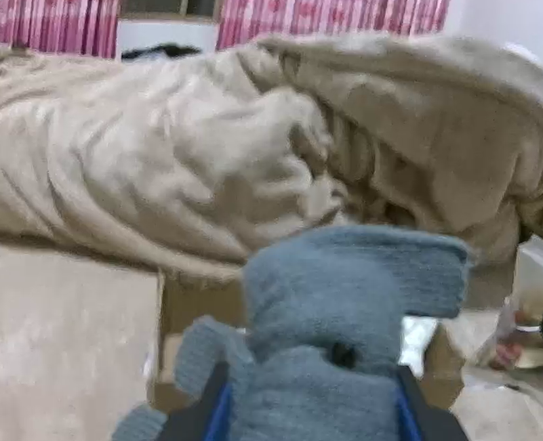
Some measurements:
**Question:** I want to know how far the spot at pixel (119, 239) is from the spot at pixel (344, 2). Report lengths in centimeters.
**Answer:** Around 261.8 cm

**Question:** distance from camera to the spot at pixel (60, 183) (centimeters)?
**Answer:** Around 47.0 cm

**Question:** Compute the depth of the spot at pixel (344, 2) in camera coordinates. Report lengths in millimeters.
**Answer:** Around 2516 mm

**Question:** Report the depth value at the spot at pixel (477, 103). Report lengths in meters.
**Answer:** Around 0.403 m

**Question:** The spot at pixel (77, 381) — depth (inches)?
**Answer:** Around 12.0 in

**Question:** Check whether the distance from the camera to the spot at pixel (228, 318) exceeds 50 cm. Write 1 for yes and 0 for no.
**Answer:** 0

